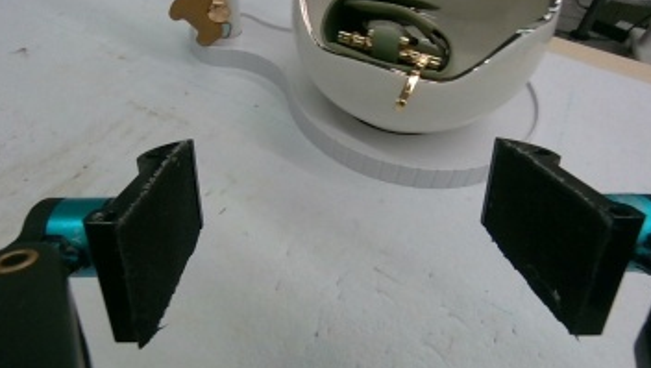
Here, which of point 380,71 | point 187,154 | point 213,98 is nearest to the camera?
point 187,154

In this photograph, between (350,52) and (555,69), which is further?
(555,69)

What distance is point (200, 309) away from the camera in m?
0.172

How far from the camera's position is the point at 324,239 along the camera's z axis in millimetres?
203

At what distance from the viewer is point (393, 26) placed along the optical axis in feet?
0.648

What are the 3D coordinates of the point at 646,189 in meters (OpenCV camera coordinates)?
(0.194, 0.003, 0.249)

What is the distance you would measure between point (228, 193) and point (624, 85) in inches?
12.54

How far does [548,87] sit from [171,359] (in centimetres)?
31.5

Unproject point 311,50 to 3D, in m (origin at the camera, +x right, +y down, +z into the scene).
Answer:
(-0.007, -0.066, 0.198)

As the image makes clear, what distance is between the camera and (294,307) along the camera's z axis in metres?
0.177

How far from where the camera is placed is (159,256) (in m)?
0.083

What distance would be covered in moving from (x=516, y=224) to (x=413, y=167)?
12.6cm

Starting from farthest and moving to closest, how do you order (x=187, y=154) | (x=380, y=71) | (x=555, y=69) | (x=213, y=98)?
(x=555, y=69) > (x=213, y=98) > (x=380, y=71) > (x=187, y=154)

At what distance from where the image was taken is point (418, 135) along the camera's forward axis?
241 mm

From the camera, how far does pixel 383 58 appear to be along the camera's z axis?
0.627 ft

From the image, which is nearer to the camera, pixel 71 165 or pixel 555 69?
pixel 71 165

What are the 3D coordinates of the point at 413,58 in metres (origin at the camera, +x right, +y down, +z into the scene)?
(0.040, -0.058, 0.188)

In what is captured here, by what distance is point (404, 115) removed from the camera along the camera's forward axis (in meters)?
0.201

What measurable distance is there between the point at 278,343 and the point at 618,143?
0.260 metres

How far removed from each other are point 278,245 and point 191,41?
0.185 metres

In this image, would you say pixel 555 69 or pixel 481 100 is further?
pixel 555 69

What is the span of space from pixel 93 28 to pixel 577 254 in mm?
357

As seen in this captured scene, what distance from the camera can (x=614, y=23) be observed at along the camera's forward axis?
1.670 meters
